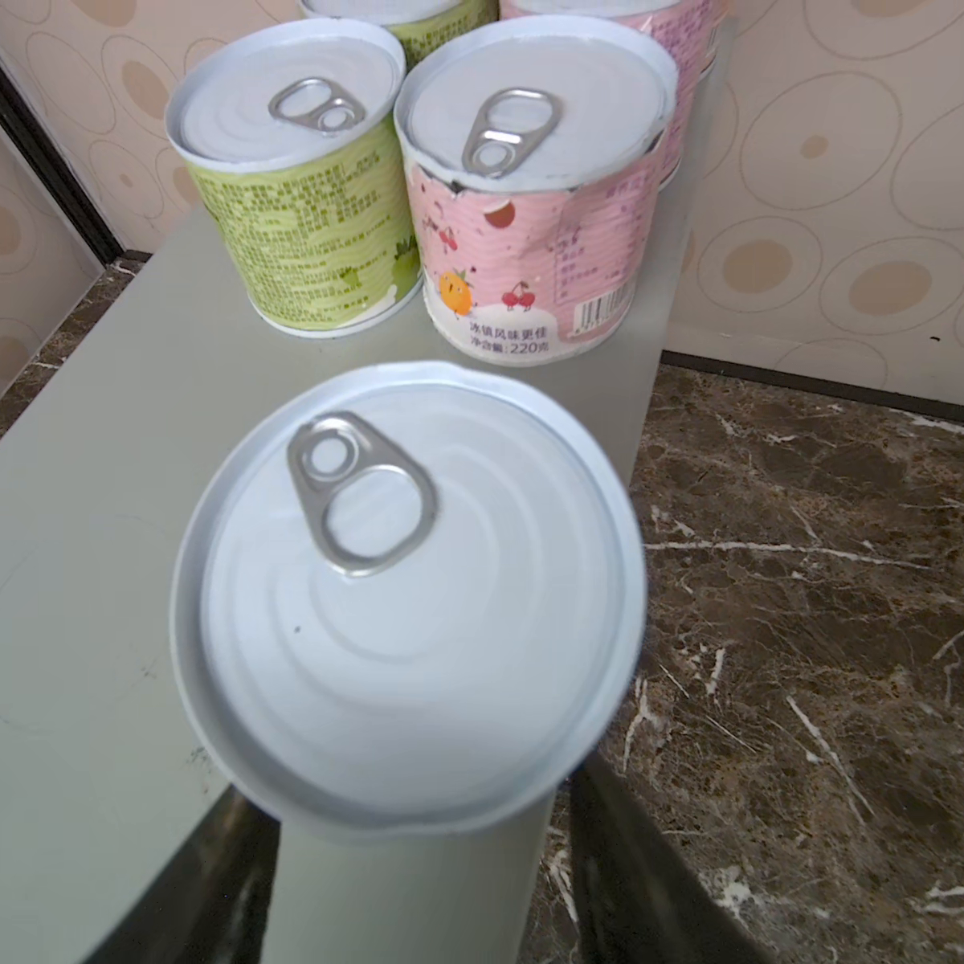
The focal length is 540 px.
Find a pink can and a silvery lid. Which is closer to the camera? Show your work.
Pink can: at (538, 108), depth ≈ 14.3 cm
Silvery lid: at (287, 95), depth ≈ 16.4 cm
Comparison: 14.3 < 16.4
Closer: pink can
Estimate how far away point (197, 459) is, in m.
0.179
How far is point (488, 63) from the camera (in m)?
0.158
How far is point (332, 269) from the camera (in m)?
0.175
